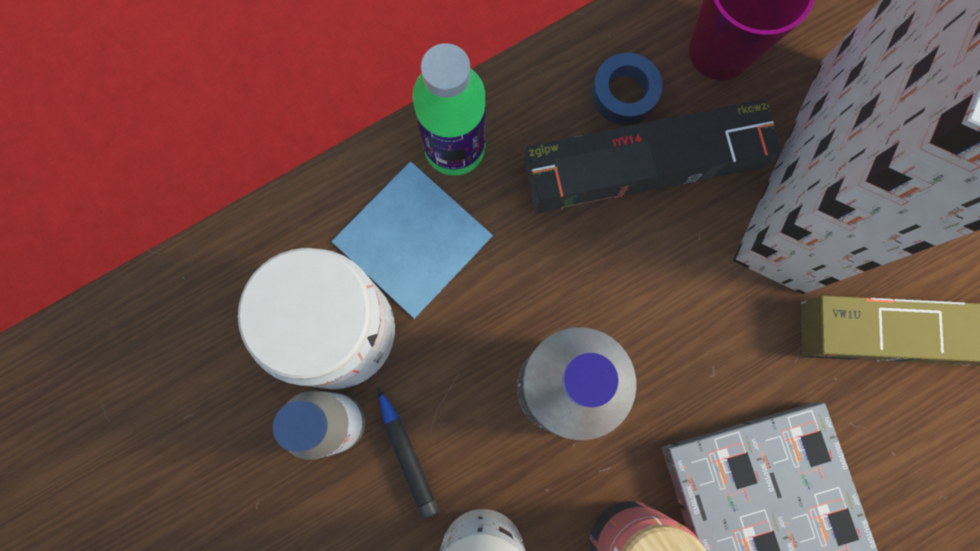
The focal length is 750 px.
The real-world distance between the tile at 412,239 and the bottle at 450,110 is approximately thirteen centimetres.
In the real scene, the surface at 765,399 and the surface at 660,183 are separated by eighteen centimetres, point to point.
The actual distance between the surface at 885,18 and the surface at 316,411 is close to forty-four centimetres.
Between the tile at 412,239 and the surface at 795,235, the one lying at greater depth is the tile at 412,239.
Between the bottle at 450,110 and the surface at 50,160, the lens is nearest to the bottle at 450,110.
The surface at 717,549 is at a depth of fifty-three centimetres.
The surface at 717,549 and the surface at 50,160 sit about one hundred forty-six centimetres from each other.
